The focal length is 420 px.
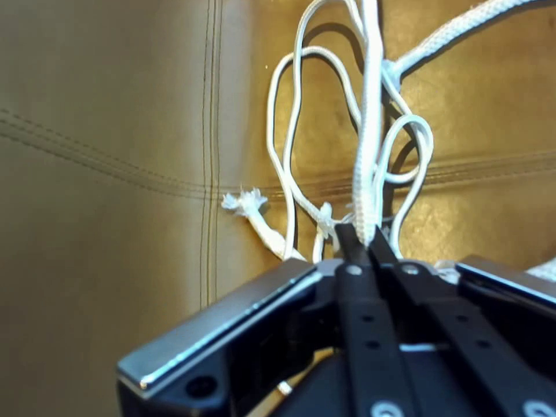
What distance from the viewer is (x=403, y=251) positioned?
1.086ft

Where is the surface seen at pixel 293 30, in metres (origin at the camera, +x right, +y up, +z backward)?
(0.014, 0.163, -0.391)

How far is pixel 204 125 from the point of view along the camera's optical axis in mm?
366

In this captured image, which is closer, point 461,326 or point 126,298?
point 461,326

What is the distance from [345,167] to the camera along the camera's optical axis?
1.169 ft

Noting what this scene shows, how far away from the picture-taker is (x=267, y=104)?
38.1cm

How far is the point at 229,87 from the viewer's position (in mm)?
383

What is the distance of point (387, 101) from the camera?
339mm

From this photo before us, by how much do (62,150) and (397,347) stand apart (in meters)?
0.220

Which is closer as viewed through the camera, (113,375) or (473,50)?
(113,375)

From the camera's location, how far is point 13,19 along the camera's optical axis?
8.70 inches

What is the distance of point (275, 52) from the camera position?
390mm

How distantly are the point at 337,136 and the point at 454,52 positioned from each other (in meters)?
0.118

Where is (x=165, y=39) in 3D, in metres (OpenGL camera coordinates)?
(-0.087, 0.131, -0.331)

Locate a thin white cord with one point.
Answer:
[372, 115]

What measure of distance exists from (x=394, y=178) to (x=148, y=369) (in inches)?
11.13

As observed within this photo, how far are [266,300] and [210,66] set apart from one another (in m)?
0.310

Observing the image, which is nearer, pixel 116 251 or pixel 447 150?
pixel 116 251
